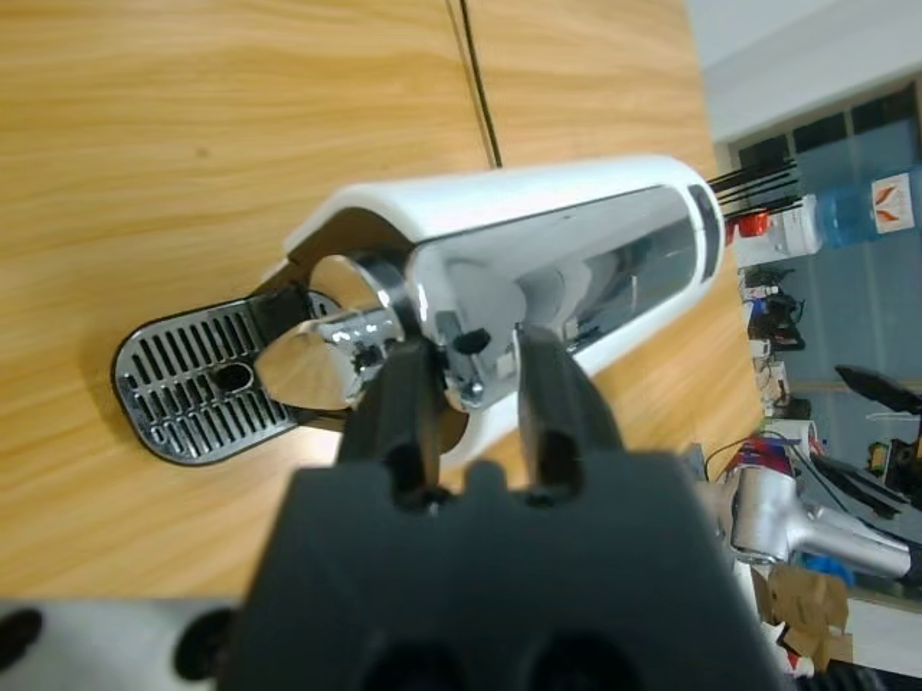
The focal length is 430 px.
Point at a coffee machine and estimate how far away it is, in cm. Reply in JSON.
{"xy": [597, 251], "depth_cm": 15.9}
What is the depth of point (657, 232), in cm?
18.6
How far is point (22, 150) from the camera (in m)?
0.211
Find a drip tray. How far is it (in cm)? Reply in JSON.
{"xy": [196, 403], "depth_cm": 23.8}
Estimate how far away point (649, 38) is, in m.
0.651
